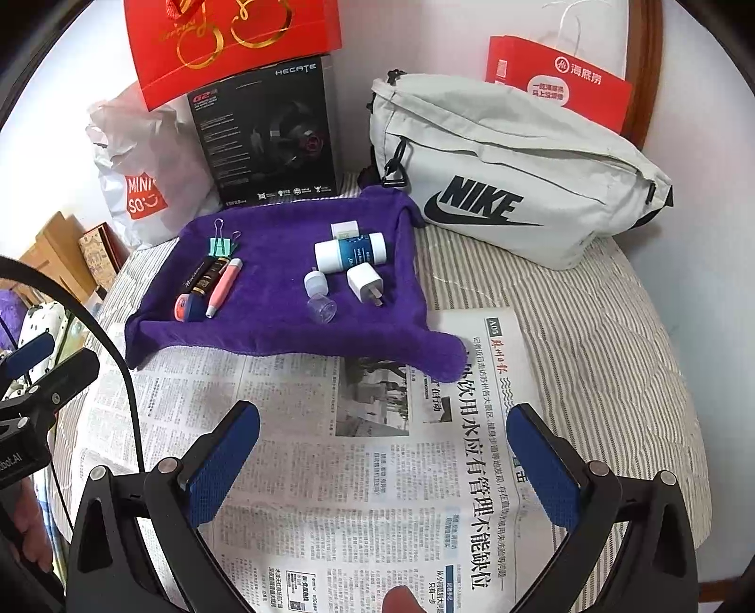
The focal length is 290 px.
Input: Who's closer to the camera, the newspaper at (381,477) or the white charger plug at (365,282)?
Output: the newspaper
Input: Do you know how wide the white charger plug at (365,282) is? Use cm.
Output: 2.9 cm
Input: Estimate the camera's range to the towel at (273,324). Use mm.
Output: 245 mm
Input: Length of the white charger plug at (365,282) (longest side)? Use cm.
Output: 4.7 cm
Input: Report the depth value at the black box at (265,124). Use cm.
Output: 32.2 cm
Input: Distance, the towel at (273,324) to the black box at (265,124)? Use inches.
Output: 11.9 in
